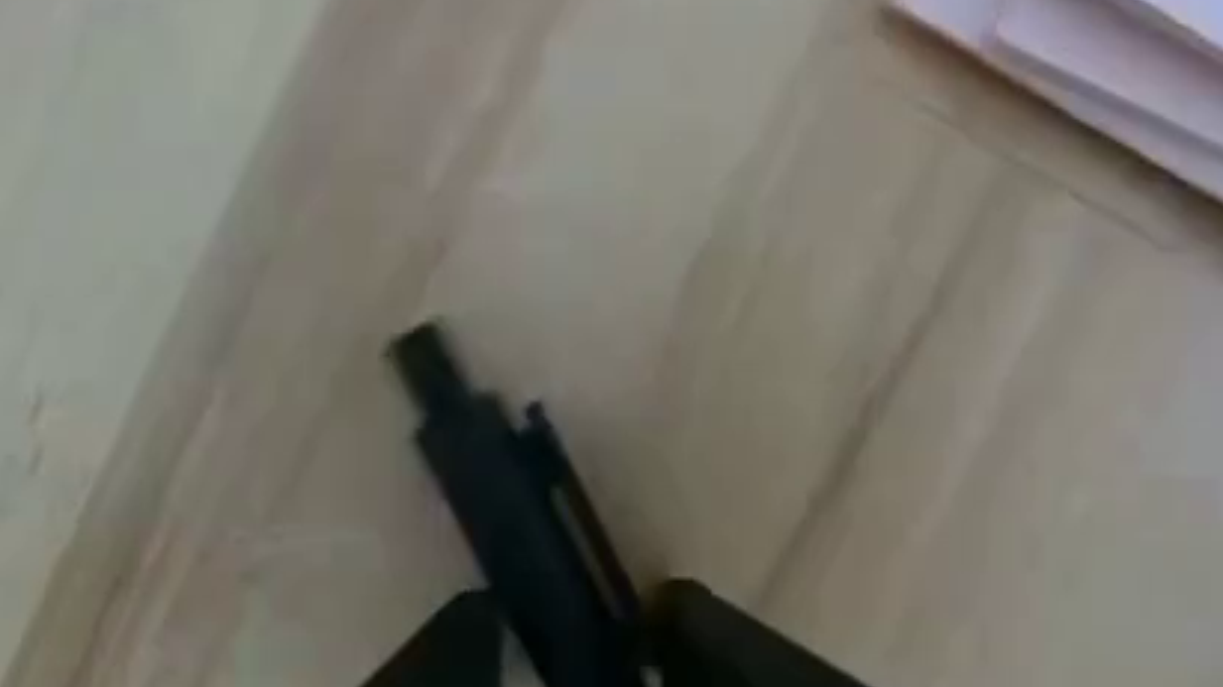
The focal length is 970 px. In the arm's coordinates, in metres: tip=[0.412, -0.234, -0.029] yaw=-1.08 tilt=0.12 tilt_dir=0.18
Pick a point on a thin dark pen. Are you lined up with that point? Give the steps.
Thin dark pen: pixel (519, 513)
Going straight down, the gripper lands at: (570, 619)
Offset right in the image ≈ -0.007 m
Offset up in the image ≈ 0.022 m
Image right, in the arm's axes = (cos(yaw), sin(yaw)) = (cos(-1.08), sin(-1.08)) = (0.471, -0.882)
Image up, in the arm's axes = (-sin(yaw), cos(yaw)) = (0.882, 0.471)
Move = offset right * image right + offset up * image up = -0.007 * (0.471, -0.882) + 0.022 * (0.882, 0.471) = (0.016, 0.017) m
New position = tip + move = (0.412, -0.234) + (0.016, 0.017) = (0.428, -0.217) m
Distance to move = sqrt(0.016^2 + 0.017^2) = 0.023 m
Lined up (within 0.02 m)? 0.023 >= 0.02, so no
